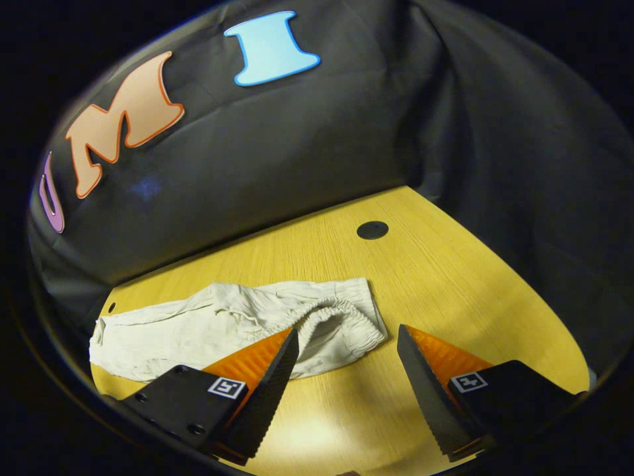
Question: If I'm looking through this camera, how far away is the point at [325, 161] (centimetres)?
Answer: 37 cm

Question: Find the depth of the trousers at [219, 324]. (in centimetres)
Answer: 25 cm

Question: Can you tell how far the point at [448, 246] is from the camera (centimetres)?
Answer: 27 cm

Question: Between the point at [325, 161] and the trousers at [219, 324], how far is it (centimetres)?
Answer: 35 cm

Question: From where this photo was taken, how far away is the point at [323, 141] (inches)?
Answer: 14 in

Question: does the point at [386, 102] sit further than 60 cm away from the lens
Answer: nope

